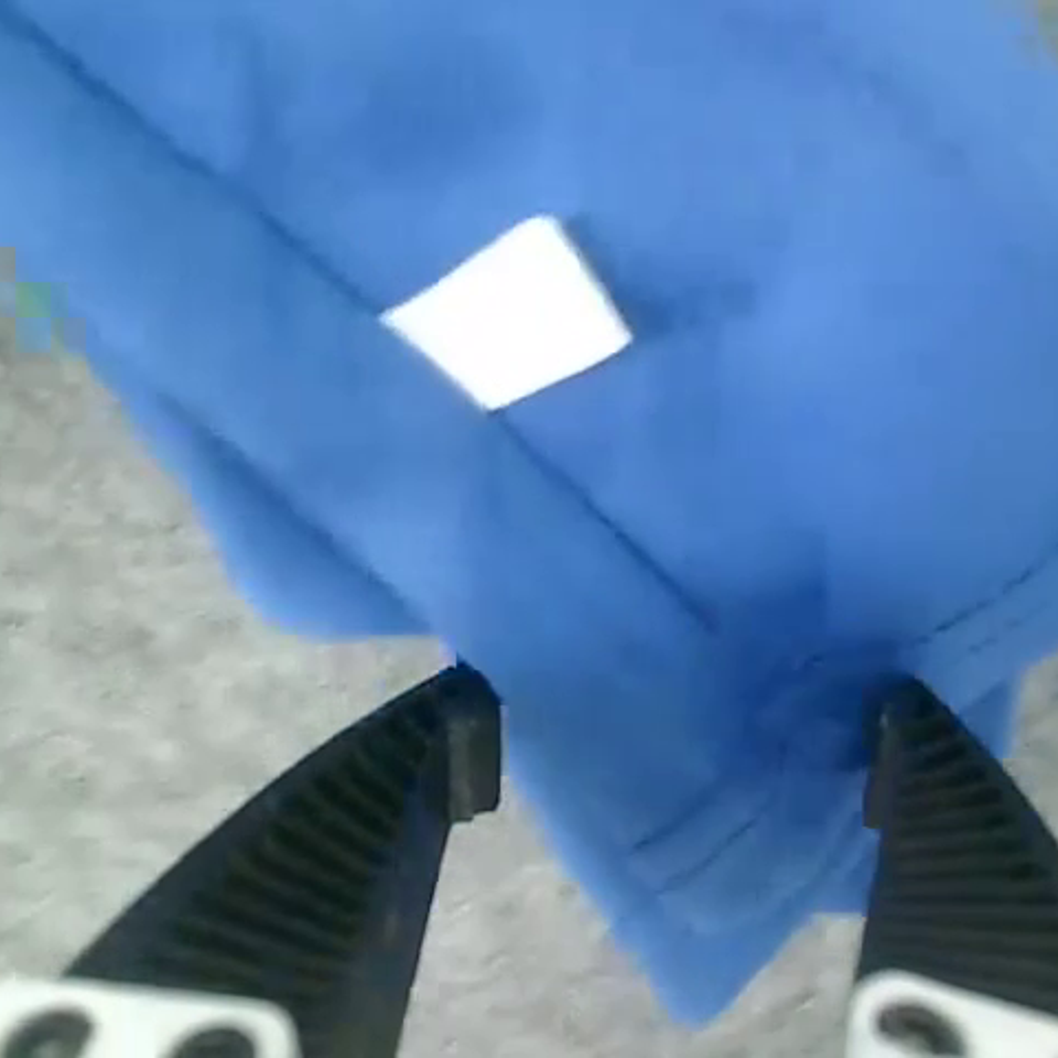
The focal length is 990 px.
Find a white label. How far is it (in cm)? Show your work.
Position in the image: (508, 316)
Opposite edges: (443, 372), (593, 271)
Size in the image = √((593 − 443)² + (372 − 271)²) = 181 px
Actual size ≈ 2.5 cm
Depth = focal length × actual size ÷ size in the image = 990 × 2.5 ÷ 181 = 13.7 cm
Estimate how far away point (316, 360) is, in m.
0.135
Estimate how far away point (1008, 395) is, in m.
0.130
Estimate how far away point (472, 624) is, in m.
0.144
